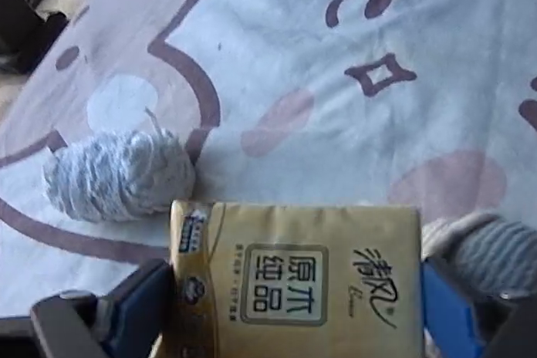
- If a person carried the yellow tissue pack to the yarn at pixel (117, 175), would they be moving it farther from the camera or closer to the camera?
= farther
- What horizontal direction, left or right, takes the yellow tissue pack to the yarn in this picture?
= left
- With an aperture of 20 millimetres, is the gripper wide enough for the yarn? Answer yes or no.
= No.
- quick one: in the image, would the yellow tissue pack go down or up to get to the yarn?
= up
